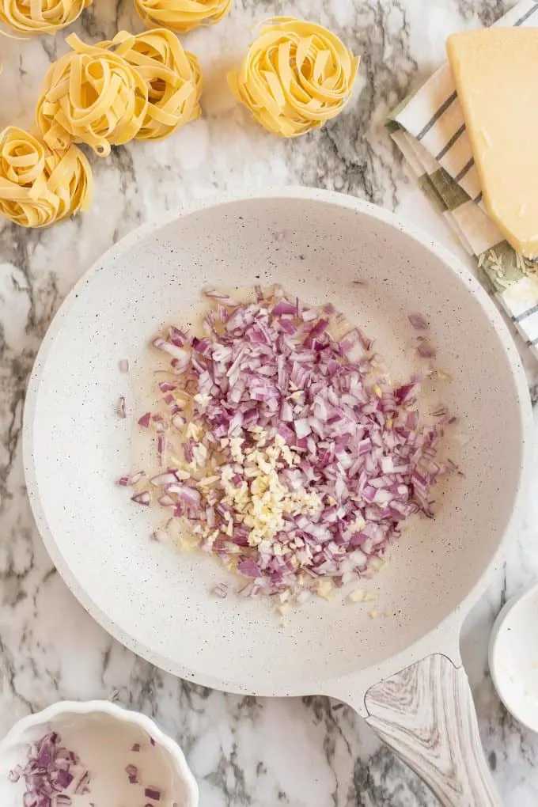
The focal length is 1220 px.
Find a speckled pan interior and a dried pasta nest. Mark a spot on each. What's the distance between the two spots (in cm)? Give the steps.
Speckled pan interior: at (100, 439), depth ≈ 69.2 cm
Dried pasta nest: at (294, 77), depth ≈ 66.2 cm
Difference in the image plane ≈ 22.5 cm
Depth difference = 69.2 − 66.2 = 3.0 cm
Distance = √(difference in the image plane² + depth difference²) = √(22.5² + 3.0²) = 22.7 cm
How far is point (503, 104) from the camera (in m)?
0.665
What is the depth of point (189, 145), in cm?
68.9
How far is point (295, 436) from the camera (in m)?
0.674
